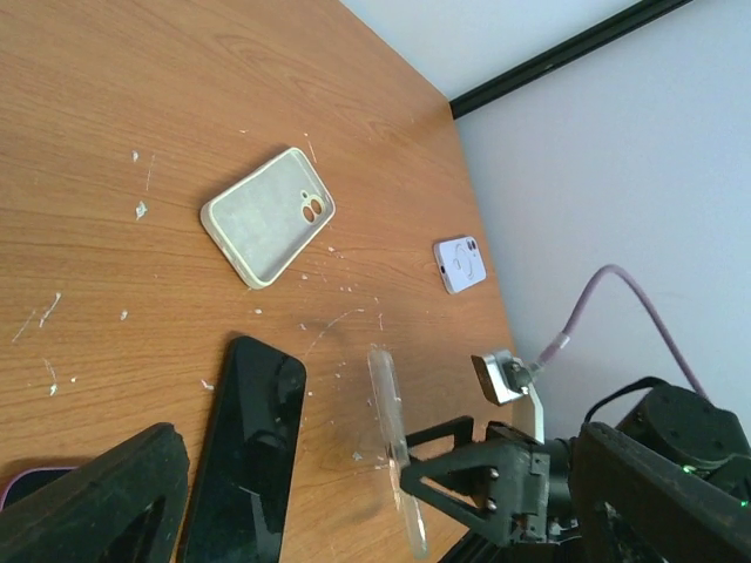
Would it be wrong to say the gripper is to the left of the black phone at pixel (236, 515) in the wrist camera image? yes
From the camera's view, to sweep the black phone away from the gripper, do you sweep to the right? no
